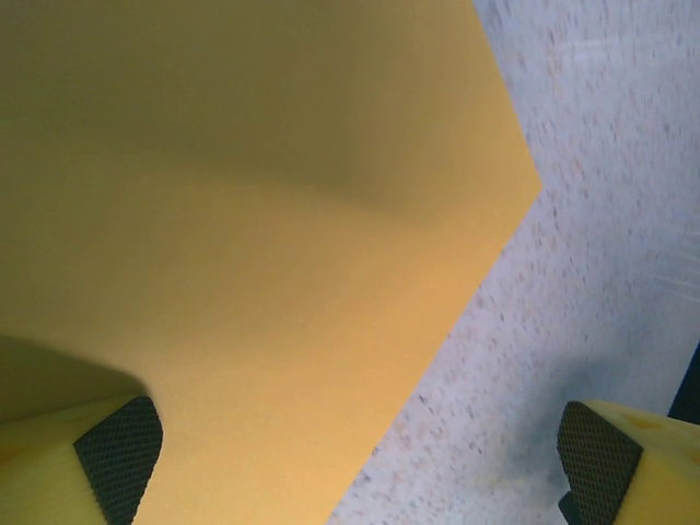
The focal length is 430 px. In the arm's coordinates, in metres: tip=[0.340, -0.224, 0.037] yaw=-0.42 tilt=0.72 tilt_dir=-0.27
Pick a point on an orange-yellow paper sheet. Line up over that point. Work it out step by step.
Orange-yellow paper sheet: pixel (260, 197)
Going straight down, the gripper lands at: (278, 354)
Gap right in the image ≈ -0.001 m
Gap up in the image ≈ 0.043 m
Image right, in the arm's axes = (cos(yaw), sin(yaw)) = (cos(-0.42), sin(-0.42)) = (0.913, -0.408)
Image up, in the arm's axes = (-sin(yaw), cos(yaw)) = (0.408, 0.913)
Move = gap right × image right + gap up × image up = -0.001 × (0.913, -0.408) + 0.043 × (0.408, 0.913) = (0.017, 0.040) m
Target = tip + move = (0.340, -0.224) + (0.017, 0.040) = (0.357, -0.184) m
Distance to move = √(0.017² + 0.040²) = 0.043 m
Lined up before the move (within 0.02 m)? 0.043 ≥ 0.02, so no
